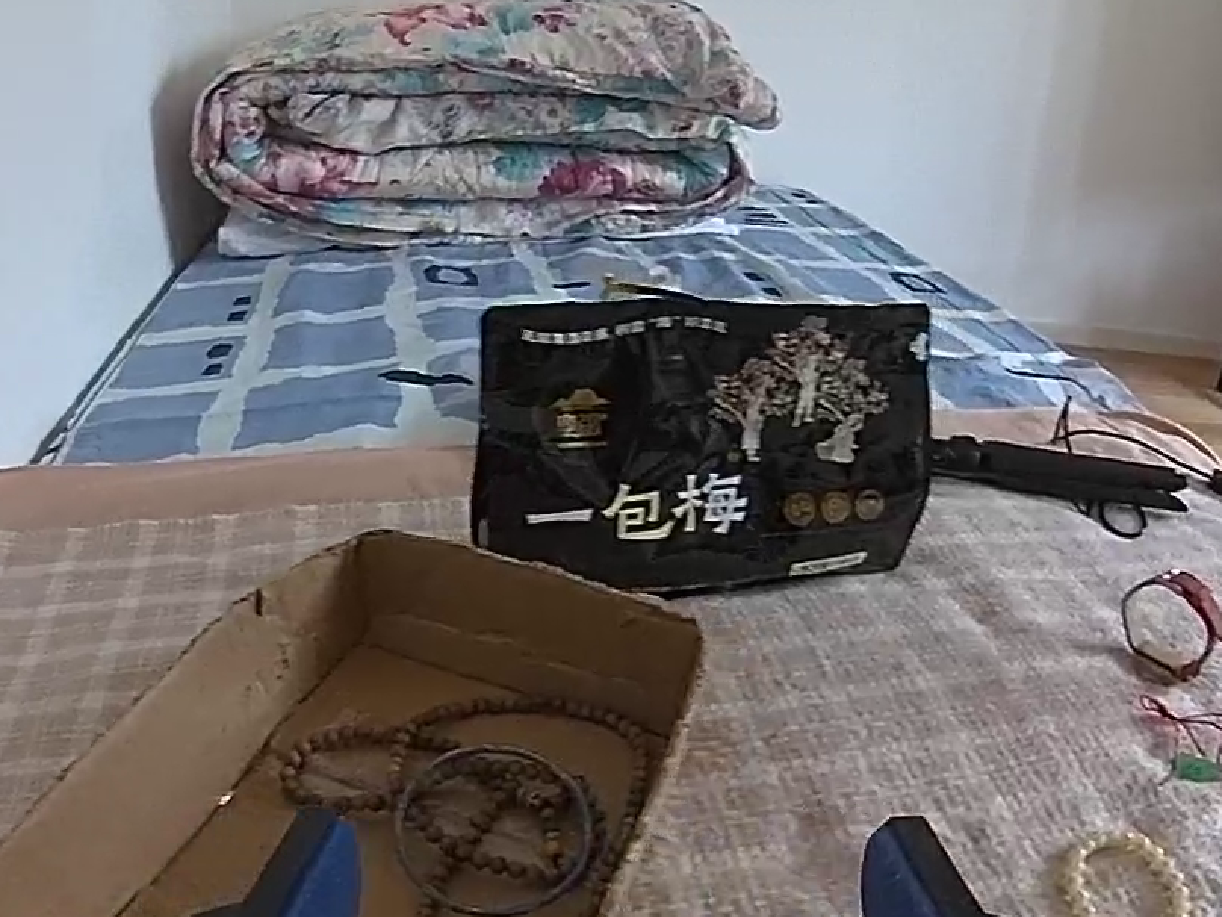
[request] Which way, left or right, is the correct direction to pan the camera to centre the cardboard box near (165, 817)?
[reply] left
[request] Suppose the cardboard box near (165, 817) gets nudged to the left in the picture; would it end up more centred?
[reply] no
